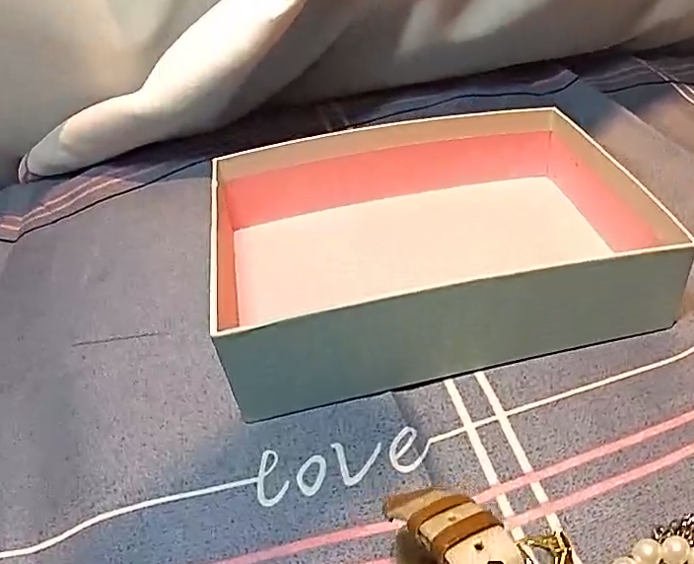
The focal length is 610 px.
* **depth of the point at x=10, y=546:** 20.1 cm
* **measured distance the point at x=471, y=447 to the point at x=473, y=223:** 15.0 cm
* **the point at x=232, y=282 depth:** 29.3 cm
